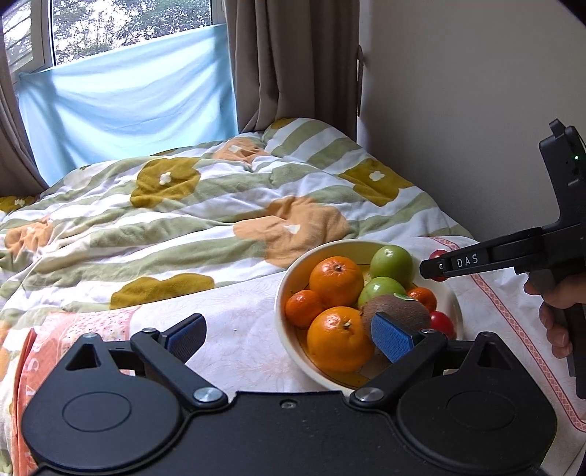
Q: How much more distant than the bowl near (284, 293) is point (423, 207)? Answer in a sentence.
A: From the viewpoint, point (423, 207) is farther than the bowl near (284, 293) by approximately 40cm.
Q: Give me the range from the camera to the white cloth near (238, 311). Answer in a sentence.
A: Seen from the camera, the white cloth near (238, 311) lies at a depth of 30cm.
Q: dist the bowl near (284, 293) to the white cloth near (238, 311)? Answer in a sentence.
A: Measured point to point, the bowl near (284, 293) and the white cloth near (238, 311) are 6cm apart.
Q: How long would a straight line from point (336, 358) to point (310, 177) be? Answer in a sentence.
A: The estimated distance from point (310, 177) to point (336, 358) is 67cm.
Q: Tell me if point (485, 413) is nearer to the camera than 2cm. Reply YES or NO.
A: NO
